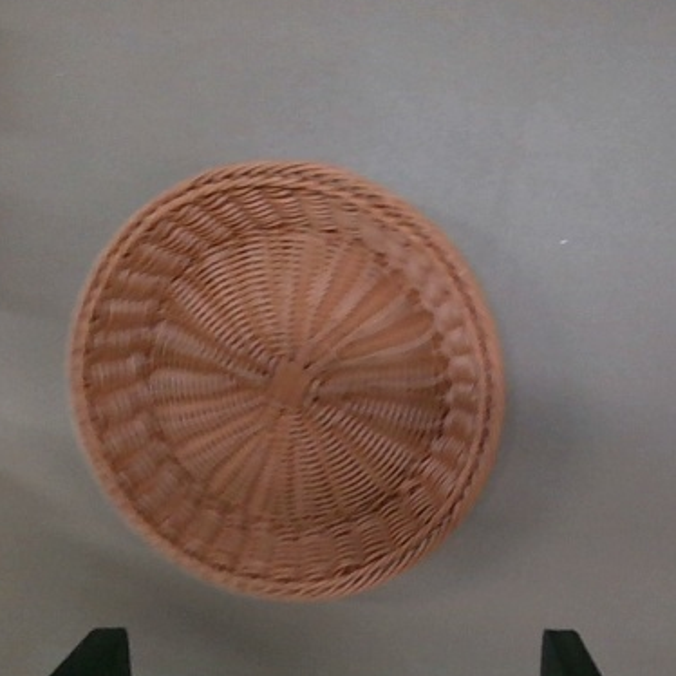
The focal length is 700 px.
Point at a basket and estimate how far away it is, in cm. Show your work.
Pixel: (290, 387)
Opposite edges: (287, 163), (287, 597)
Size in pixels = 597 − 163 = 434 px
Physical size ≈ 28.9 cm
Distance from the camera = focal length × physical size / size in pixels = 700 × 28.9 / 434 = 46.6 cm
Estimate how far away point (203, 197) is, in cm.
44.5
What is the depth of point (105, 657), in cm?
13.5
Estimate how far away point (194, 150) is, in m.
0.485
